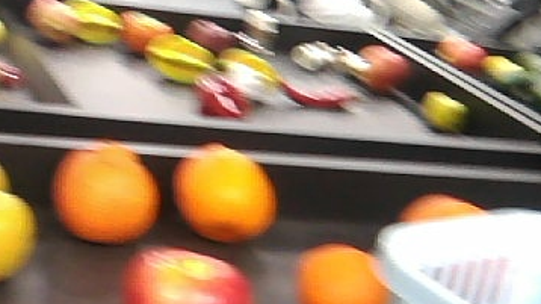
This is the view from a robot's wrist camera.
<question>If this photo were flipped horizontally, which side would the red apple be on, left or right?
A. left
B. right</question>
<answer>B</answer>
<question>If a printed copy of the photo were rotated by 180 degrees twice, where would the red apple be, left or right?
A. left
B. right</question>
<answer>A</answer>
